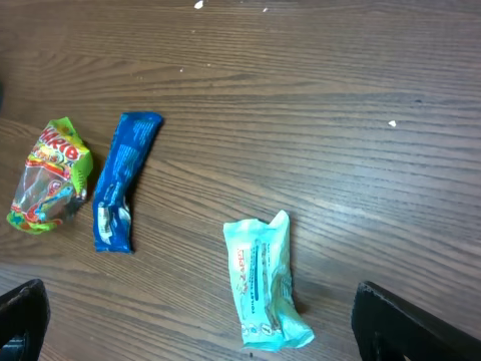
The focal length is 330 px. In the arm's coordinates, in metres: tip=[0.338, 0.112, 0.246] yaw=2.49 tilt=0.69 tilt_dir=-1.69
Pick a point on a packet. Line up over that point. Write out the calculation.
Packet: pixel (51, 195)
Going straight down, the gripper lands at: (295, 249)
Gap right in the picture ≈ -0.304 m
Gap up in the picture ≈ 0.061 m
Picture right, in the arm's axes = (cos(yaw), sin(yaw)) = (cos(2.49), sin(2.49)) = (-0.795, 0.606)
Picture up, in the arm's axes = (-sin(yaw), cos(yaw)) = (-0.606, -0.795)
Move = gap right * picture right + gap up * picture up = -0.304 * (-0.795, 0.606) + 0.061 * (-0.606, -0.795) = (0.205, -0.233) m
Goal = tip + move = (0.338, 0.112) + (0.205, -0.233) = (0.543, -0.121) m
Length of the move = sqrt(0.205^2 + (-0.233)^2) = 0.310 m
Lined up before moving (within 0.02 m)? 0.310 >= 0.02, so no
